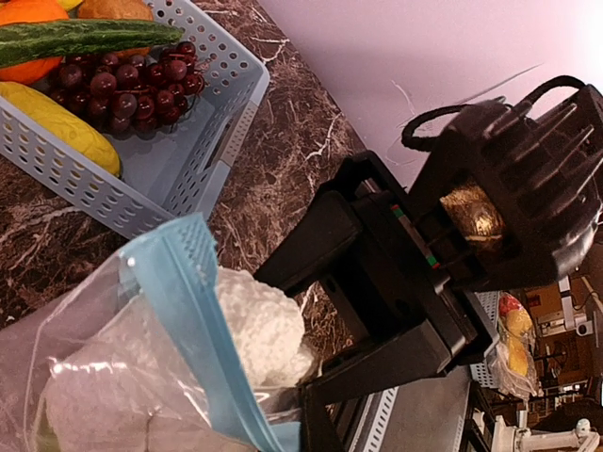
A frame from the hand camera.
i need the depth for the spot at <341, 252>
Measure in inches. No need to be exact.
5
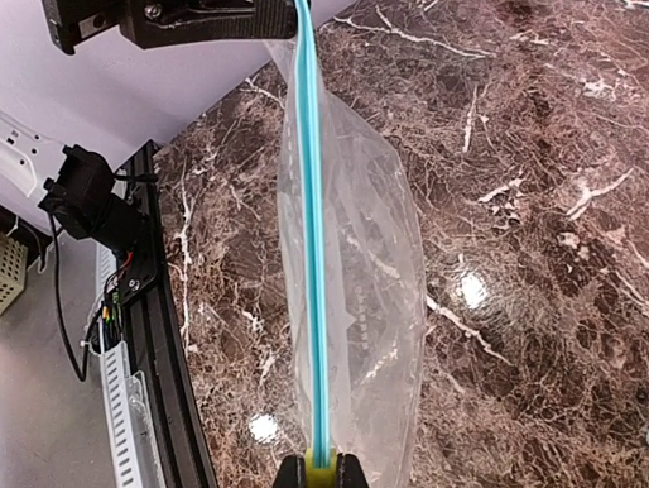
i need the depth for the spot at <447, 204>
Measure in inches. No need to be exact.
13
